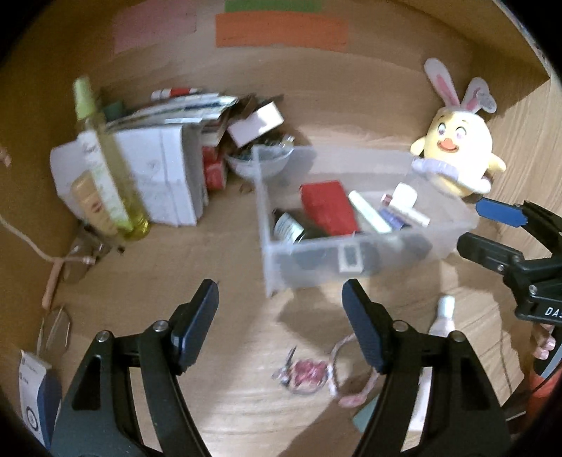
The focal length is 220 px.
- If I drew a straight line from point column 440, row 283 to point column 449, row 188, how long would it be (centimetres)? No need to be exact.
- ~12 centimetres.
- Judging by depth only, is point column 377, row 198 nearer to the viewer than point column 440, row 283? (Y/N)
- N.
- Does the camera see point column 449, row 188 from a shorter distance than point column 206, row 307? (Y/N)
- N.
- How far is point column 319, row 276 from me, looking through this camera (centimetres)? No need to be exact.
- ~19 centimetres.
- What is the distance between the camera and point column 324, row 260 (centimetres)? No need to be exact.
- ~17 centimetres.
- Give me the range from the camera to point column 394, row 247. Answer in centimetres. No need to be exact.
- ~18 centimetres.
